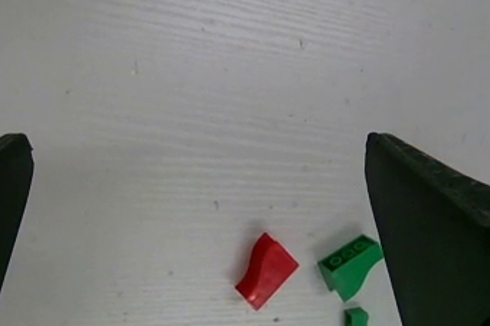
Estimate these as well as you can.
Prompt: For horizontal centring in the photo, must the green plastic brick at 345,270 travel left or right?
Response: Left

Prompt: Compared with the red plastic brick at 271,267, is the green plastic brick at 345,270 on the right or the left in the picture?
Response: Right

Prompt: Would the red plastic brick at 271,267 be too wide for fingers opened to 8 mm?
Response: Yes

